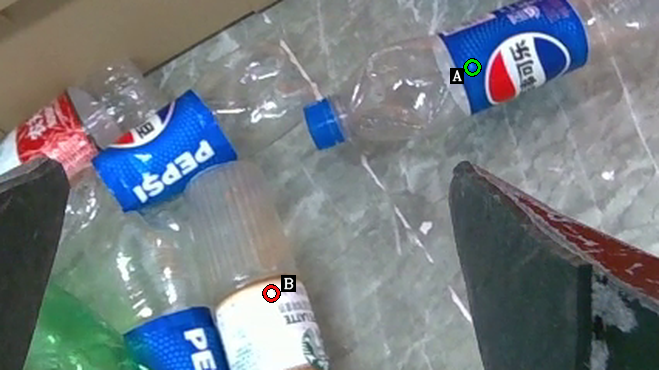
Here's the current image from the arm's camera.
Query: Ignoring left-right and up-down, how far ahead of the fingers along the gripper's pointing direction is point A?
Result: For the fingertips to be even with point A, the arm must advance 17.8 centimeters.
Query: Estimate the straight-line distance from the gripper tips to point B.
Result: The distance from the fingertips to point B is 23.0 centimeters.
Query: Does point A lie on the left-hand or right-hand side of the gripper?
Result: Point A is positioned to the gripper's right.
